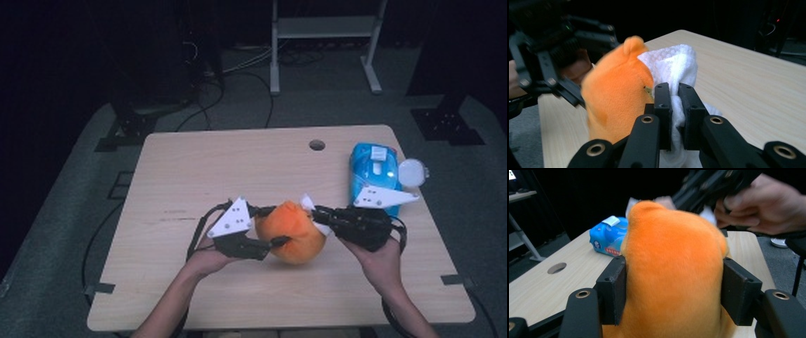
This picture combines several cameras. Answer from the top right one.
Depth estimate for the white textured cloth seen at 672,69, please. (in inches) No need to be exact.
approximately 5 inches
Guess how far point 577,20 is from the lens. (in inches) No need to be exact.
approximately 7 inches
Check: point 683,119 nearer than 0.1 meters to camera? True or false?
true
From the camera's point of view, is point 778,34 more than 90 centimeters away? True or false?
true
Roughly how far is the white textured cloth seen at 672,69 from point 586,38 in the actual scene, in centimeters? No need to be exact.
approximately 11 centimeters
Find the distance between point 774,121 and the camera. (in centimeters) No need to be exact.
approximately 28 centimeters
